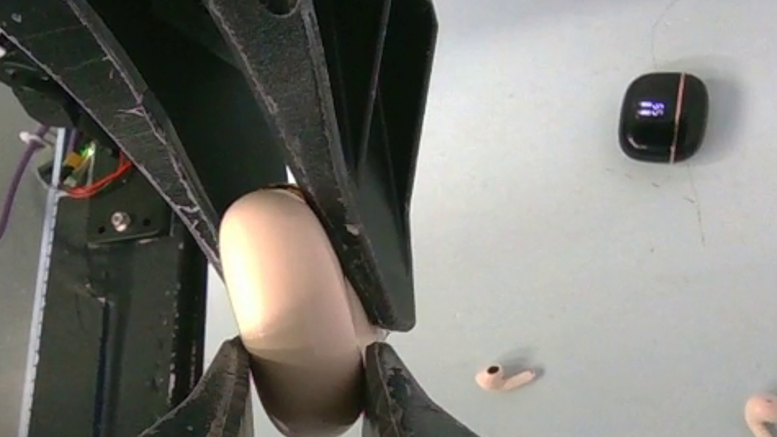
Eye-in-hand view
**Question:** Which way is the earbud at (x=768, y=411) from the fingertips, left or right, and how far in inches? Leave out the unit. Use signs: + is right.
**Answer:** +8.7

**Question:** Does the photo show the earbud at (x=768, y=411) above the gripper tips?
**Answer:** no

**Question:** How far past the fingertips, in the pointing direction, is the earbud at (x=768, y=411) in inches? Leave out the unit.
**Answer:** 3.3

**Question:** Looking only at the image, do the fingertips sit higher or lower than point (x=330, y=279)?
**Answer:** lower

